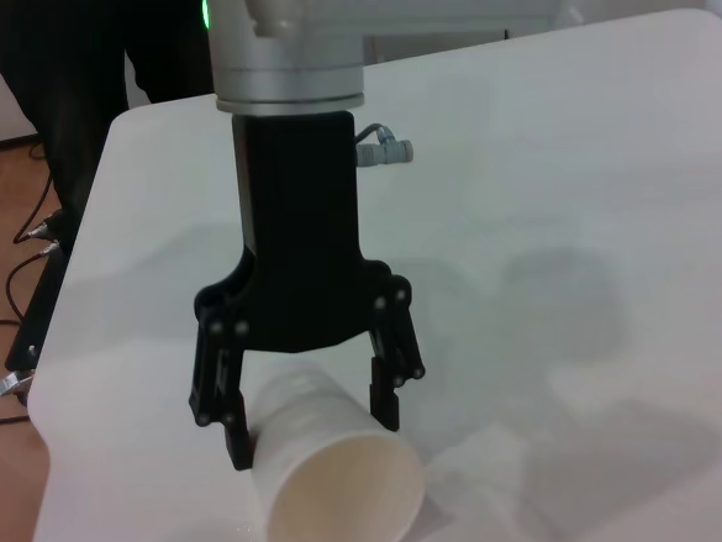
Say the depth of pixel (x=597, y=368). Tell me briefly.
Judging by eye, pixel (x=597, y=368) is 41.8 centimetres from the camera.
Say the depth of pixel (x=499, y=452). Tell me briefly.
Judging by eye, pixel (x=499, y=452) is 38.2 centimetres from the camera.
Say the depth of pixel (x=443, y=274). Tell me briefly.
Judging by eye, pixel (x=443, y=274) is 49.7 centimetres from the camera.
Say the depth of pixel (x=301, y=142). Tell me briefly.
Judging by eye, pixel (x=301, y=142) is 26.5 centimetres from the camera.
